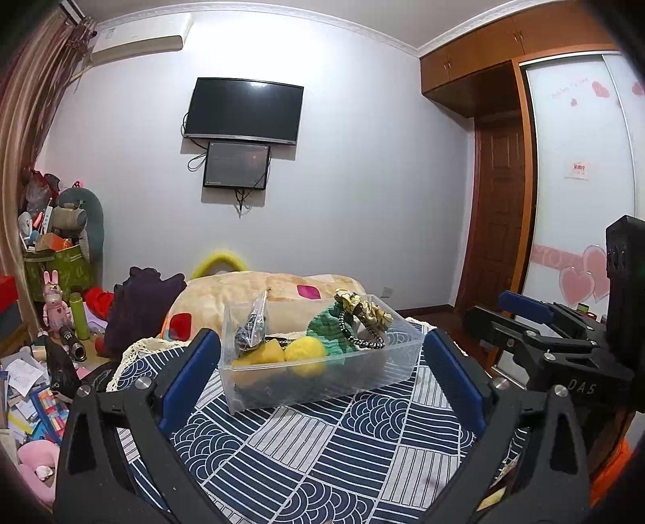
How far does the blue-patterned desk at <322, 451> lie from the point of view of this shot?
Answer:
7.8 in.
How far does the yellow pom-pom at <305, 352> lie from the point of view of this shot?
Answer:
10.2 in.
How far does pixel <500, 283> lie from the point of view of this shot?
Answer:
67.7 in.
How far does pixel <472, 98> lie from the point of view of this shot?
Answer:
58.4 in.
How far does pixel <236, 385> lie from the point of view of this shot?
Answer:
8.8 in.
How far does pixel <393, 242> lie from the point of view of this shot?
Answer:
75.1 in.
